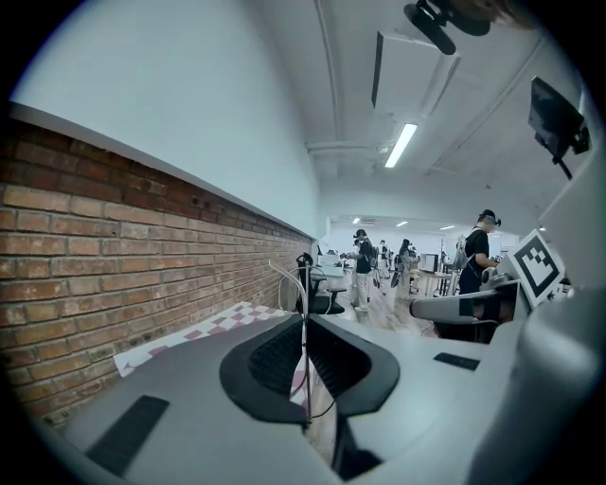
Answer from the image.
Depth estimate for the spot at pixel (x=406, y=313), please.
approximately 236.6 cm
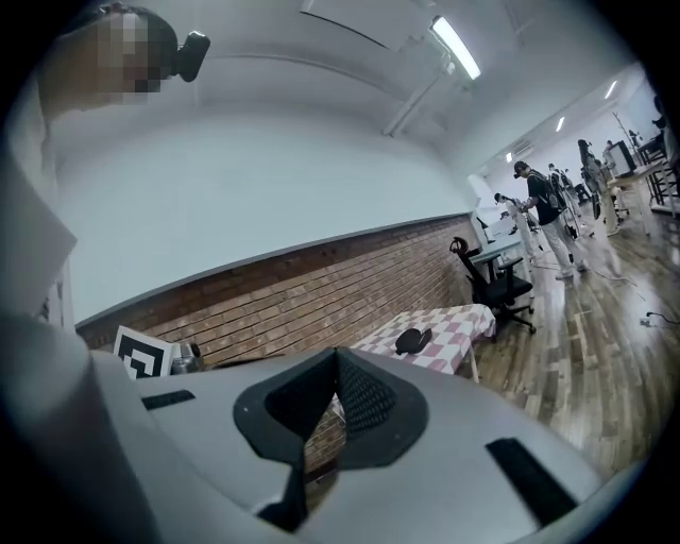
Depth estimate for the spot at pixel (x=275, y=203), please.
approximately 86.3 cm
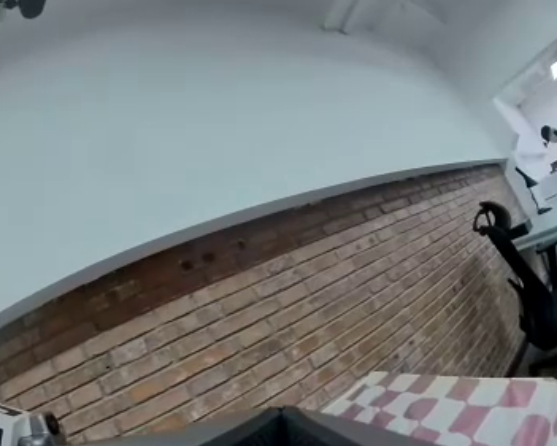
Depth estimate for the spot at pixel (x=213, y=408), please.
approximately 53.4 cm
